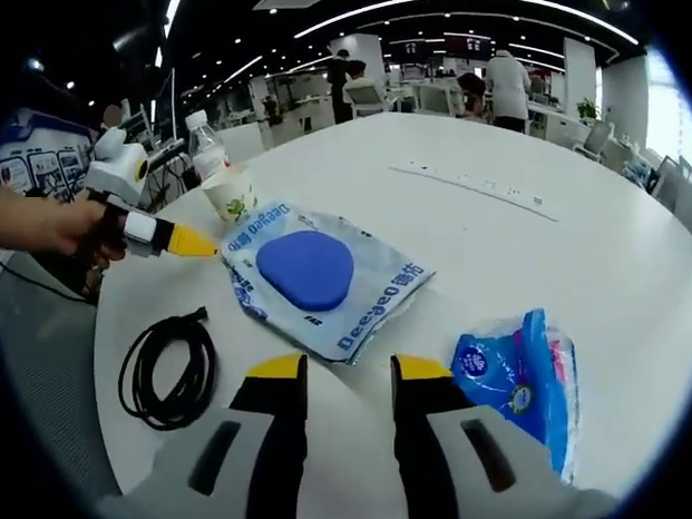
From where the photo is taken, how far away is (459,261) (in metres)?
0.202

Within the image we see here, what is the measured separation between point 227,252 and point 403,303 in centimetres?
20.0

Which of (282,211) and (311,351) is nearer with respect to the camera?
(311,351)

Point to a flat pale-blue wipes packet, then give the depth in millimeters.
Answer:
[323, 276], 200 millimeters

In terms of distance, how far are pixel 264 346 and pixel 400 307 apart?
0.351ft

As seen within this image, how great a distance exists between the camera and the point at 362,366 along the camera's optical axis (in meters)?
0.147

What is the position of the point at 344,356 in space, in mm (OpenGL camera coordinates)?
(-1, -60, -137)

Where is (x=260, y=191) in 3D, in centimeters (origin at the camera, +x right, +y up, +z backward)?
(-16.0, 12.7, -40.5)

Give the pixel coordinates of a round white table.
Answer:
(567, 159)

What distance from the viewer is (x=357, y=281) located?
0.634 feet

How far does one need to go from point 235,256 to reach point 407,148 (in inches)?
16.39

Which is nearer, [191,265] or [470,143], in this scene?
[191,265]

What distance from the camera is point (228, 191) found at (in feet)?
0.810

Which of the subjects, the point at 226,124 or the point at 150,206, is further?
the point at 226,124

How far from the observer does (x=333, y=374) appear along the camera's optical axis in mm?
145

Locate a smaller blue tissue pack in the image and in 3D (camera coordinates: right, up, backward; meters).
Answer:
(517, 382), at (0.099, -0.072, -0.096)

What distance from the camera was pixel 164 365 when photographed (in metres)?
0.155

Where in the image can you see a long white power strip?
(477, 186)

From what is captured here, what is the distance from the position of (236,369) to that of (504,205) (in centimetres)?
35.1

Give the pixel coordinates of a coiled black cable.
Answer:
(166, 371)

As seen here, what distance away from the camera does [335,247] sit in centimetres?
22.2

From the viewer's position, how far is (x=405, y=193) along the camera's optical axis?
0.311 meters
